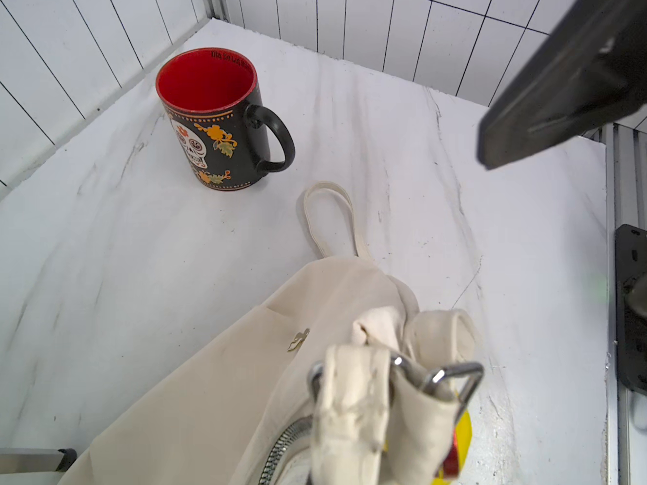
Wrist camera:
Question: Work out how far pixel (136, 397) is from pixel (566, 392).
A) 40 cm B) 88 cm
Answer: A)

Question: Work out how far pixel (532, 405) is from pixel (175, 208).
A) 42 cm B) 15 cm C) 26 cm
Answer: A)

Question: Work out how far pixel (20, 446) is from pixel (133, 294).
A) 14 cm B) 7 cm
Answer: A)

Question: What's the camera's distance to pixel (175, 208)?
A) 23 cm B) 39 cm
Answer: B)

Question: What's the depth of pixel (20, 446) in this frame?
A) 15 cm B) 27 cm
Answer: B)

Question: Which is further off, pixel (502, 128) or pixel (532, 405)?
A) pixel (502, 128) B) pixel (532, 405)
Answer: B)

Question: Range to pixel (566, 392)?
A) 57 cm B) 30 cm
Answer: B)

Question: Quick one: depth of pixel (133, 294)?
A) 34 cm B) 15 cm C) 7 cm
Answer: A)

